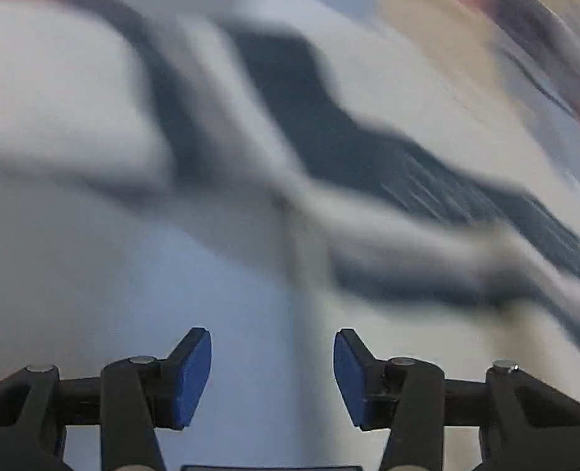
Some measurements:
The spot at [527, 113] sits 28.1 inches from the camera.
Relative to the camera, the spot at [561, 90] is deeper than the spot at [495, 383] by 29.9 inches.
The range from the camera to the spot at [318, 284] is 13.4 inches.
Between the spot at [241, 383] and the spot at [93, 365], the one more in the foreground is the spot at [93, 365].
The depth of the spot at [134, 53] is 14.1 inches.
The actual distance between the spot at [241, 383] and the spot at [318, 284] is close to 3.7 inches.
